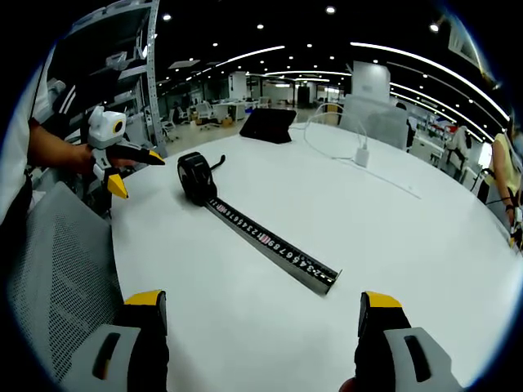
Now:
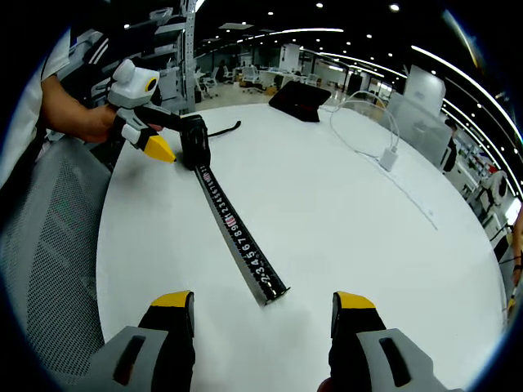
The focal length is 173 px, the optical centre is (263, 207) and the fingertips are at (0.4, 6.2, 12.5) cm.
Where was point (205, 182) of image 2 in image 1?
[222, 213]
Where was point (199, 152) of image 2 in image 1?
[205, 188]
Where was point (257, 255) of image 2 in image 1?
[302, 257]
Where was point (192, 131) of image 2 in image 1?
[197, 168]
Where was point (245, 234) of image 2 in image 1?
[284, 245]
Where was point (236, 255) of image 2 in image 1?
[283, 264]
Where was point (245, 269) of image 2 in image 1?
[297, 272]
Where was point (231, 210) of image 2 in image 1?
[261, 229]
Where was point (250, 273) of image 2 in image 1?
[302, 274]
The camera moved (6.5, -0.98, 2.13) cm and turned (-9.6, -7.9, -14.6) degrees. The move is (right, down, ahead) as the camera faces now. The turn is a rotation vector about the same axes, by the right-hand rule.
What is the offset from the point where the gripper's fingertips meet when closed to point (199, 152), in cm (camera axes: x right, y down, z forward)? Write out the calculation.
Match in image 1: (205, 188)
Lens distortion: too large to triangulate
Depth ≈ 26.2 cm
Right of the camera ≈ -10.6 cm
Down from the camera ≈ -9.2 cm
From the fingertips = (right, down, depth) − fingertips = (-10.6, -9.2, 26.2) − (0.4, 6.2, 12.5) = (-11.0, -15.4, 13.7) cm
Would the fingertips close on that exact spot? no
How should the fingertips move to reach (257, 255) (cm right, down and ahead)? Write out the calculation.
Match in image 1: (302, 257)
Lens distortion: small
Without the rotation = (302, 257) rotated by (9.6, 7.9, 14.6) degrees = (315, 239)
Disparity in x = 315 − 257 = 58 px
Pixels from centre = 315 − 263 = 52 px
Depth = (focal length × move right − pixels from centre × move ahead) ÷ disparity = (173 × 6.5 − 52 × 2.13) ÷ 58 = (1124.5 − 110.76) ÷ 58 = 1013.74 ÷ 58 = 17.5 cm
Right of the camera = (x − centre x) × depth ÷ focal length = (257 − 263) × 17.5 ÷ 173 = -0.6 cm
Down from the camera = (y − centre y) × depth ÷ focal length = (255 − 207) × 17.5 ÷ 173 = 4.9 cm
From the fingertips = (right, down, depth) − fingertips = (-0.6, 4.9, 17.5) − (0.4, 6.2, 12.5) = (-1.0, -1.3, 5.0) cm
Would the fingertips close on that exact spot? no
